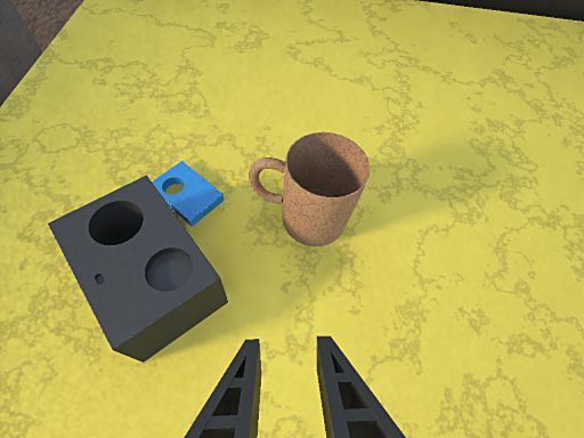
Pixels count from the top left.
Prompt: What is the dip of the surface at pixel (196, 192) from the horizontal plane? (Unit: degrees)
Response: 0°

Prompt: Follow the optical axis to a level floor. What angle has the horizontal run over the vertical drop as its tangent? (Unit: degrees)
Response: 31°

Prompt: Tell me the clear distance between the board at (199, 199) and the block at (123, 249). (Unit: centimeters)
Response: 0.7 centimetres

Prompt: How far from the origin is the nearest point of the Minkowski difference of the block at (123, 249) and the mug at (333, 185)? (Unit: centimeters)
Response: 7.6 centimetres

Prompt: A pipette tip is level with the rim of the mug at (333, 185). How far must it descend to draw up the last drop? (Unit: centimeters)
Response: 8.3 centimetres

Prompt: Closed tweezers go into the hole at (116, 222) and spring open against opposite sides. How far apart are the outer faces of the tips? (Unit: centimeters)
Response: 4.1 centimetres

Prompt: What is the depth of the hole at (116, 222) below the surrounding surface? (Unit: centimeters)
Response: 5.1 centimetres

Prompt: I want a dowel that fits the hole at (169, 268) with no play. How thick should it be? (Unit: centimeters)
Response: 3.5 centimetres

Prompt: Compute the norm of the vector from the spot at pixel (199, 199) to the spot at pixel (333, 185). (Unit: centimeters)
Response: 14.2 centimetres

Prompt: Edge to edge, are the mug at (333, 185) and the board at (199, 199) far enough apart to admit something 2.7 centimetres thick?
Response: Yes

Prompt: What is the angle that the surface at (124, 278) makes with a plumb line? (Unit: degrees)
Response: 90°

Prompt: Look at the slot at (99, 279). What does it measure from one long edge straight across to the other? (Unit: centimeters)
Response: 0.5 centimetres

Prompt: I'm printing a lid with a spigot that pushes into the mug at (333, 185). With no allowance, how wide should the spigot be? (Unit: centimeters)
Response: 7.0 centimetres

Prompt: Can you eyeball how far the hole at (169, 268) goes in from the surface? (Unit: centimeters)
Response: 0.8 centimetres

